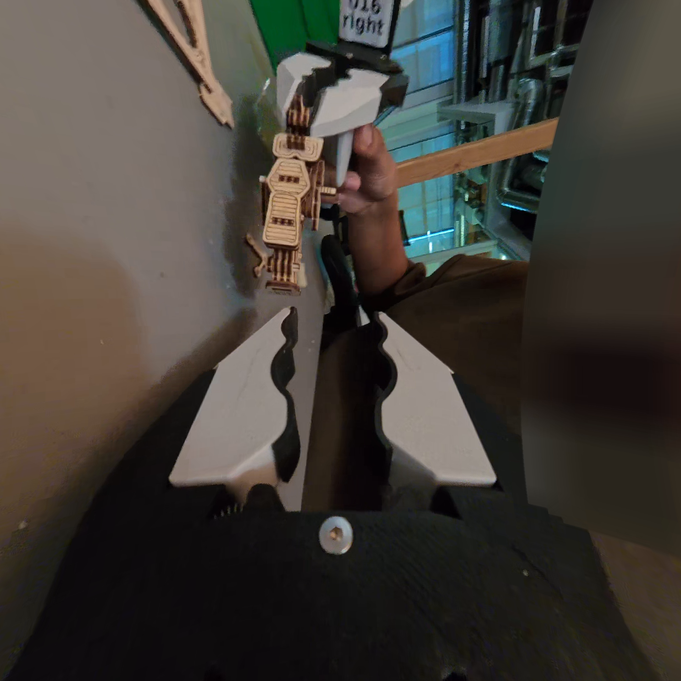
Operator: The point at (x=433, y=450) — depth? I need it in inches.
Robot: 2.7 inches
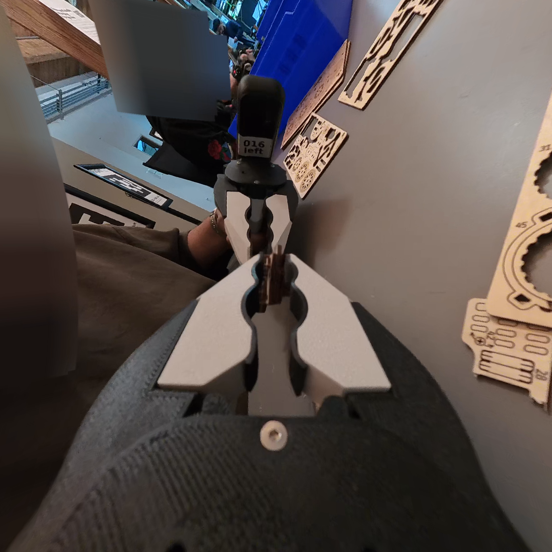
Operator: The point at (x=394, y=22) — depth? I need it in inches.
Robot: 10.5 inches
